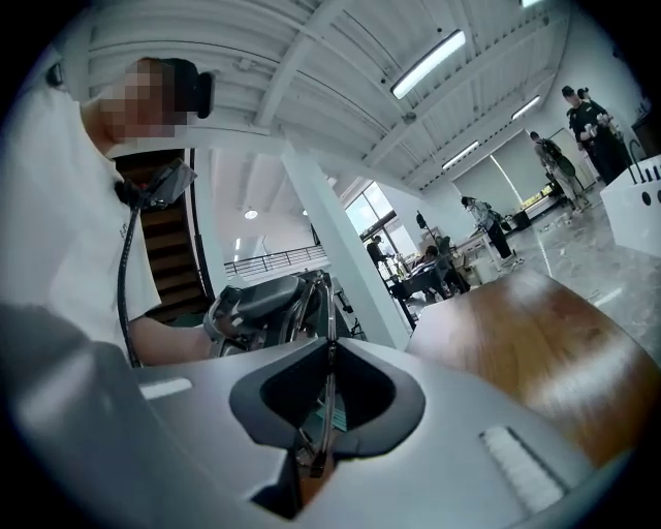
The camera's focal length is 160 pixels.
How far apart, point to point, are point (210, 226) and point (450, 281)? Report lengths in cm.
Around 279.9 cm
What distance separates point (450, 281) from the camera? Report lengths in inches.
Around 77.2 in
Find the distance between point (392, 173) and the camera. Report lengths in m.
Around 3.262 m
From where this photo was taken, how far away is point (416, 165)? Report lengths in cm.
Around 329.6 cm
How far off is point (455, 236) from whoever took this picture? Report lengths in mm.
Around 4295 mm
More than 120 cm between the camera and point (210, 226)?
No
